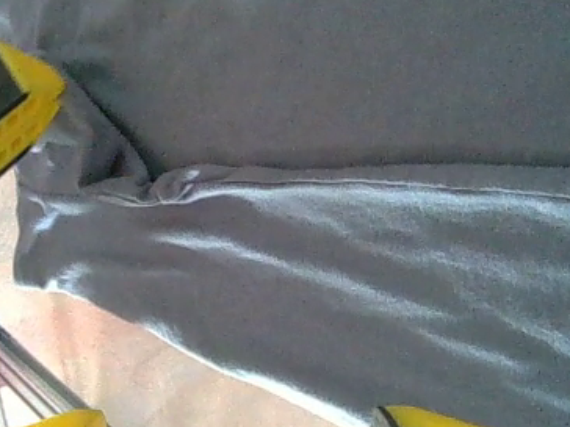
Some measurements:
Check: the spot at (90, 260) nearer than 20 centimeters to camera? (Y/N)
N
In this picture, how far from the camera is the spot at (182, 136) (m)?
0.328 meters
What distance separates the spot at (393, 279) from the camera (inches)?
9.9 inches
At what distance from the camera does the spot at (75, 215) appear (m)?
0.451 meters
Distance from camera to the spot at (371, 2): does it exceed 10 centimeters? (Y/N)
Y
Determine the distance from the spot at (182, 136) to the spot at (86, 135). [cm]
8.7 centimeters
